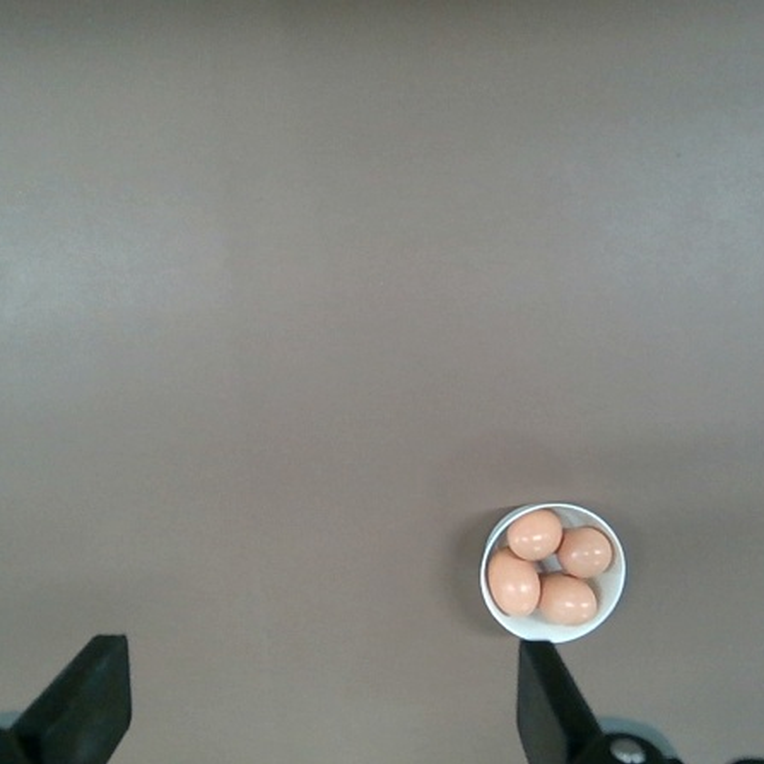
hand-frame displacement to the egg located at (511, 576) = 5.0 inches to the right, 4.5 inches down and 14.1 inches forward
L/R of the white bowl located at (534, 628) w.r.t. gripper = right
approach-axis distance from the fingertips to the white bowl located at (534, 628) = 14.2 inches
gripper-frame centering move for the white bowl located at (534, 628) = 5.8 inches to the right and 6.3 inches down
